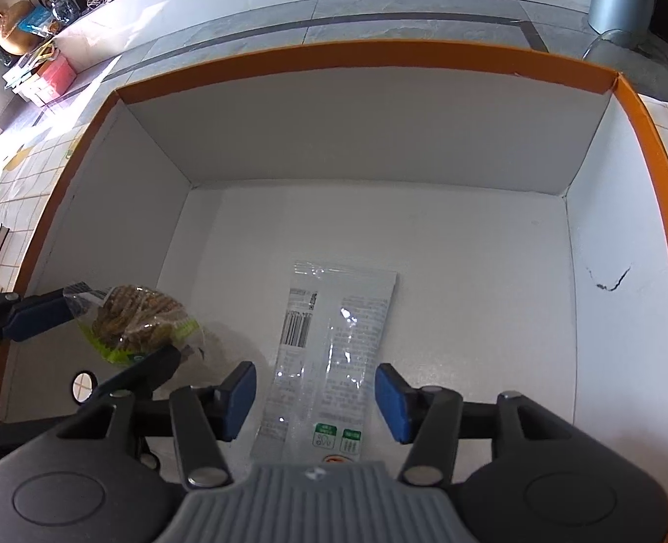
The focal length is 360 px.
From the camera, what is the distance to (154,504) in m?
0.046

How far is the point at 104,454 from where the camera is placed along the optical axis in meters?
0.054

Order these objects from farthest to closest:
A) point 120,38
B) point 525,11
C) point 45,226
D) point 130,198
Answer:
point 120,38, point 525,11, point 130,198, point 45,226

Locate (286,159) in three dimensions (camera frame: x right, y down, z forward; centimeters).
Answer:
(-3.2, -7.6, 24.0)

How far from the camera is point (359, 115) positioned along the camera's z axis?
0.191 meters

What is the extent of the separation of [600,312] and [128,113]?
0.307 m

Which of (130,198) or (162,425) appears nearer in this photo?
(162,425)

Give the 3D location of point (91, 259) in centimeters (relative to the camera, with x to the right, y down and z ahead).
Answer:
(-14.6, -0.9, 18.6)

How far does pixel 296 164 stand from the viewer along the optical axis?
0.804 feet

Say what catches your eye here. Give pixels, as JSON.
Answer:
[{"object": "clear wrapped bar", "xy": [332, 346]}]

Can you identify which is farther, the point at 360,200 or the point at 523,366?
the point at 360,200

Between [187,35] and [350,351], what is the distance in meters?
1.632

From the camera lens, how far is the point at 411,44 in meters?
0.143

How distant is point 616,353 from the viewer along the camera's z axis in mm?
134

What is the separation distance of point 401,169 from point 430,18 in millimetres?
1126

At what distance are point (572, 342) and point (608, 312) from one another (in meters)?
0.041

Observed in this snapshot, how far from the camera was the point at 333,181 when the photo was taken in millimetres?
256

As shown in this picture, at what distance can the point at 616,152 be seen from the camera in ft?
0.449
